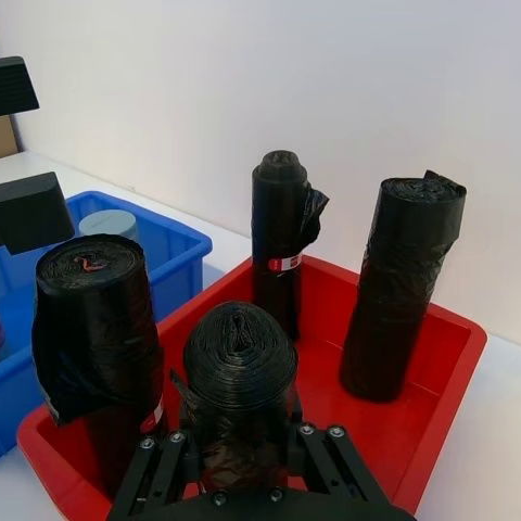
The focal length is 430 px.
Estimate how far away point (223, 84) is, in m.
0.448
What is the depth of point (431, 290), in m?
0.265
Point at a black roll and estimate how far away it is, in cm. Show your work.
Position in the image: (418, 217)
Edge pixels: (360, 276), (431, 293)
Apparent span = sqrt((431 - 360)^2 + (293 - 276)^2) = 73 px
Physical span: about 4.3 cm
Depth = focal length * physical span / apparent span = 430 * 4.3 / 73 = 25.3 cm
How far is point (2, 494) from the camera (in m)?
0.264
